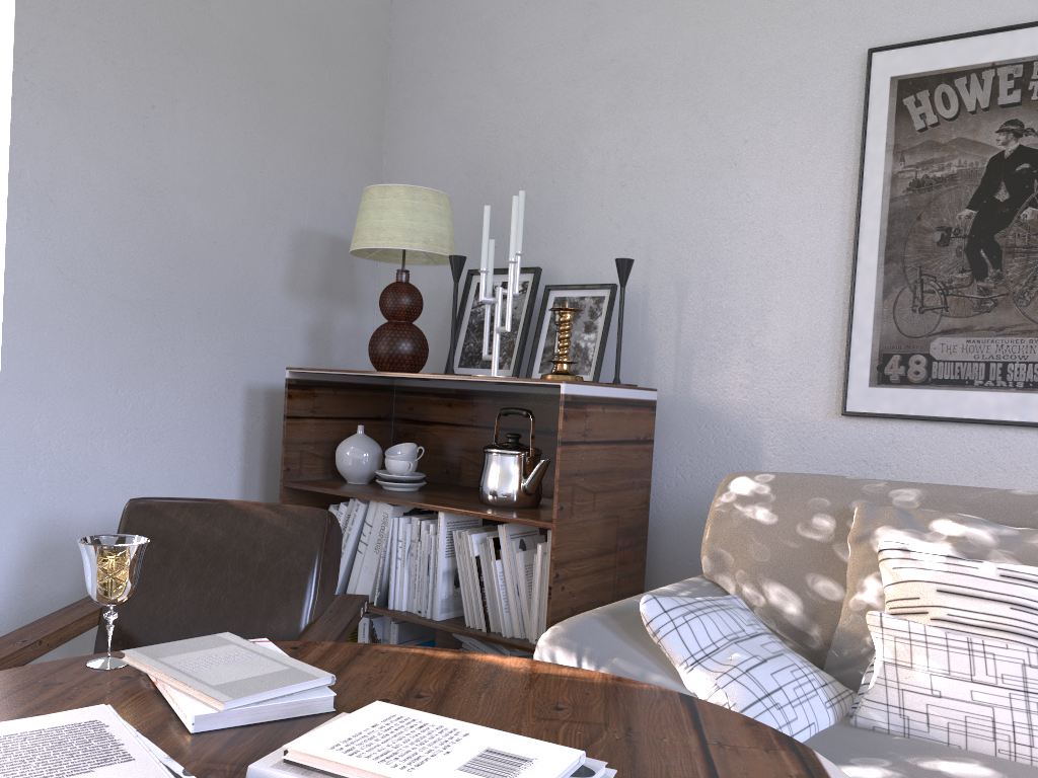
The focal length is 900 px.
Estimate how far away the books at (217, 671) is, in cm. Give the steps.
Opposite edges: (124, 652), (334, 682)
Physical span: about 23.4 cm
Span in the image = sqrt((334 - 124)^2 + (682 - 652)^2) = 212 px
Distance from the camera = focal length * physical span / span in the image = 900 * 23.4 / 212 = 99.3 cm
